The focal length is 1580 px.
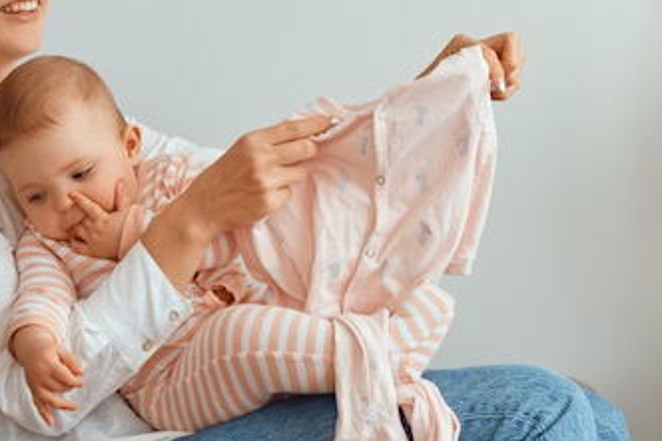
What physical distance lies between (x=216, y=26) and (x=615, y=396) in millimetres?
1011

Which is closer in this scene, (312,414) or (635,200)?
(312,414)

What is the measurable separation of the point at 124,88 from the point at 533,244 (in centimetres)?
83

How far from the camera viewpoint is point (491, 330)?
296cm

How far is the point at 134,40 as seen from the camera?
3010 millimetres

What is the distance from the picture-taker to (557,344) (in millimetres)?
2949

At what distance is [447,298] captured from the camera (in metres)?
1.85

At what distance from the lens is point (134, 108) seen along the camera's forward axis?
3.03m

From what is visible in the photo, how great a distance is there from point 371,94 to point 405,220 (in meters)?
1.12

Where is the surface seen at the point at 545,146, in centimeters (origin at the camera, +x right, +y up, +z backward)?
(39, 13, -289)

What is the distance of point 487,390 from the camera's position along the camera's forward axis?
1.83 meters

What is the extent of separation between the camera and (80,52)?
3.05 metres

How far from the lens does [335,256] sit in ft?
6.05

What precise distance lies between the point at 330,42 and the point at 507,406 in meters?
1.30

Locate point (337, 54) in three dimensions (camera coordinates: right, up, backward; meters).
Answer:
(0.01, 0.31, -2.95)

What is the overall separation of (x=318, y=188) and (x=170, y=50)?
121cm

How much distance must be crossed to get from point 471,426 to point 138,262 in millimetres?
412

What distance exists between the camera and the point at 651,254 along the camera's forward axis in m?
2.89

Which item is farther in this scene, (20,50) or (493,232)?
(493,232)

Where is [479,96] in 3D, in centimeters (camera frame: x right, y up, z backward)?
(17, 14, -180)

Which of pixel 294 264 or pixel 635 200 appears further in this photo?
pixel 635 200
